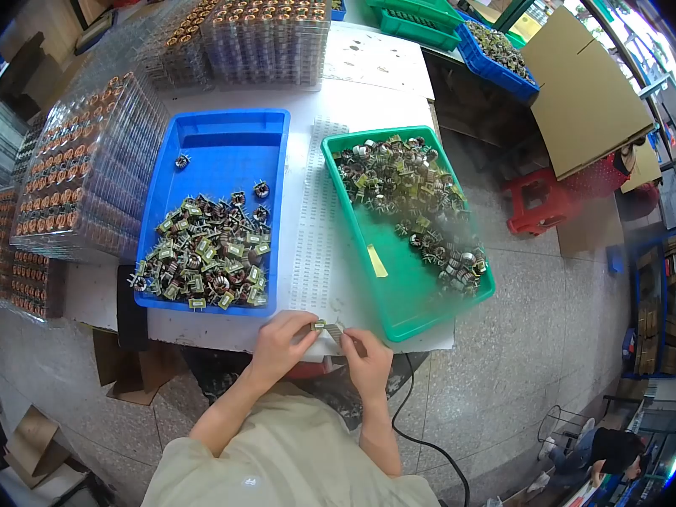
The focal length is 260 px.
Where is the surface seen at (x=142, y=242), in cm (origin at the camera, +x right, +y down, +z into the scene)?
(-32.1, -2.0, 33.9)

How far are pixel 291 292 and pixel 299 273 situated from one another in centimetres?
3.6

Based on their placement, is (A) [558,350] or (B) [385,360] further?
(A) [558,350]

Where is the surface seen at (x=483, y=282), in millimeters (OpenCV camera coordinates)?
(283, 55, 447)

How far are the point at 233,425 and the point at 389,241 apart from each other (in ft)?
1.41

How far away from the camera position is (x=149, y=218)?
356mm

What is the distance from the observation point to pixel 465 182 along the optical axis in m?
1.54

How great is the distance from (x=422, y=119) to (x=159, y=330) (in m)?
0.73

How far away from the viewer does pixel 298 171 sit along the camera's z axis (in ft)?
1.56

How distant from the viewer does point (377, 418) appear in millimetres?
367

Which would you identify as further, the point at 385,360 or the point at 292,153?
the point at 292,153

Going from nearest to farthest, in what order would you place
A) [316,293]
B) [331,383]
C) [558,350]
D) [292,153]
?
[316,293] < [292,153] < [331,383] < [558,350]

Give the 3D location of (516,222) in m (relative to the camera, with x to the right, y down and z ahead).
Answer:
(1.229, -0.222, 1.478)

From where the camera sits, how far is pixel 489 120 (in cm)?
122.2

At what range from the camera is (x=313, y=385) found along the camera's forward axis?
1.854 ft

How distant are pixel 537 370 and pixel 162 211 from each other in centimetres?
219.8

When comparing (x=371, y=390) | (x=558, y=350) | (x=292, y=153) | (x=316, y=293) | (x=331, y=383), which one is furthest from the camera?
(x=558, y=350)

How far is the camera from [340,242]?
0.47 meters

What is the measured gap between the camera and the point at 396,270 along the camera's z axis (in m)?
0.47

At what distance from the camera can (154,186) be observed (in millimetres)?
361

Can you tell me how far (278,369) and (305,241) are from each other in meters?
0.22

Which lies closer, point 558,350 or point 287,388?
point 287,388

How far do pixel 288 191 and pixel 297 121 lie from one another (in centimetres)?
18.6
